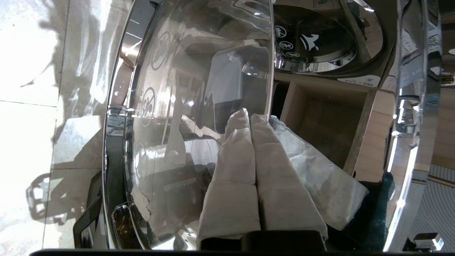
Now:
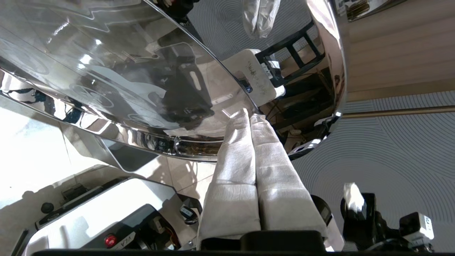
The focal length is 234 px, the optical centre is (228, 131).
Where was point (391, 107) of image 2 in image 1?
[441, 176]
